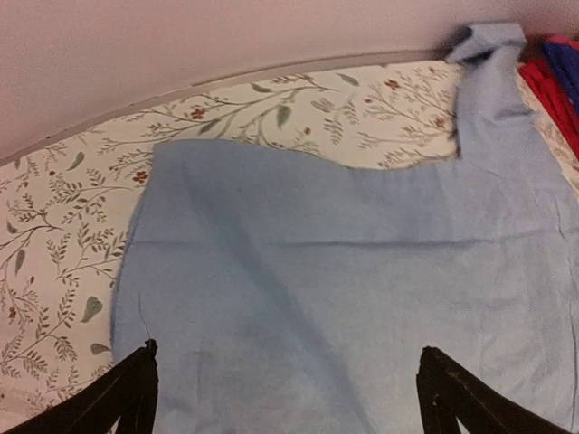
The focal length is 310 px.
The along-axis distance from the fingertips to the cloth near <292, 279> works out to 155 millimetres.
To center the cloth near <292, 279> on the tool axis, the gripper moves 4 millimetres to the right and 82 millimetres down.
